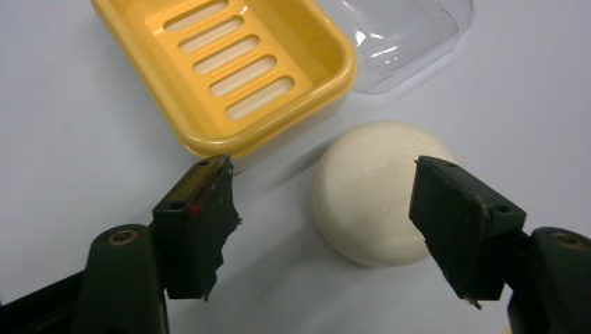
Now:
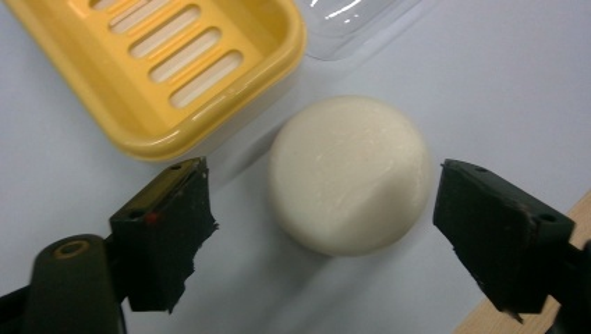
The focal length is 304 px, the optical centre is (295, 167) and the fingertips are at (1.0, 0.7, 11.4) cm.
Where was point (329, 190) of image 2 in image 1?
[375, 200]
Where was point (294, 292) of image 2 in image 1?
[324, 295]
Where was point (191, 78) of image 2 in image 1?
[246, 96]
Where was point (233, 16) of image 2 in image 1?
[288, 48]
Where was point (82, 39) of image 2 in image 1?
[155, 52]
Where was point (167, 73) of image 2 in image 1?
[225, 89]
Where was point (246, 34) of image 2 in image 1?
[298, 63]
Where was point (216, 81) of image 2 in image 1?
[267, 101]
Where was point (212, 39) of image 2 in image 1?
[267, 65]
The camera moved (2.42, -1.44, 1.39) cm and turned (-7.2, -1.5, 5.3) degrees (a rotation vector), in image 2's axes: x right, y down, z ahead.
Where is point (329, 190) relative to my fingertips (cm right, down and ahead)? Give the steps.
Match in image 1: (375, 200)
Lens distortion: small
With the camera's turn undone = (375, 200) rotated by (7.2, 1.5, -5.3) degrees = (384, 154)
Shift in x = 384 - 329 = 55 px
Pixels from centre = 384 - 295 = 89 px
Depth = (focal length · move right - pixels from centre · move ahead) / shift = (304 · 2.42 - 89 · 1.39) / 55 = (735.68 - 123.71) / 55 = 611.97 / 55 = 11.1 cm
Right of the camera = (x - centre x) · depth / focal length = (329 - 295) · 11.1 / 304 = 1.2 cm
Down from the camera = (y - centre y) · depth / focal length = (190 - 167) · 11.1 / 304 = 0.8 cm
From the fingertips = (right, down, depth) - fingertips = (1.2, 0.8, 11.1) - (1.0, 0.7, 11.4) = (0.2, 0.1, -0.3) cm
If I closed now, would that point be between the fingertips? yes
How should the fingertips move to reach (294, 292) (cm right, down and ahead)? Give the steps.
Match in image 1: (324, 295)
Lens distortion: small
With the camera's turn undone = (324, 295) rotated by (7.2, 1.5, -5.3) degrees = (340, 249)
Shift in x = 340 - 294 = 46 px
Pixels from centre = 340 - 295 = 45 px
Depth = (focal length · move right - pixels from centre · move ahead) / shift = (304 · 2.42 - 45 · 1.39) / 46 = (735.68 - 62.55) / 46 = 673.13 / 46 = 14.6 cm
Right of the camera = (x - centre x) · depth / focal length = (294 - 295) · 14.6 / 304 = 0.0 cm
Down from the camera = (y - centre y) · depth / focal length = (292 - 167) · 14.6 / 304 = 6.0 cm
From the fingertips = (right, down, depth) - fingertips = (0.0, 6.0, 14.6) - (1.0, 0.7, 11.4) = (-1.0, 5.3, 3.2) cm
If I closed now, would that point be between the fingertips? no
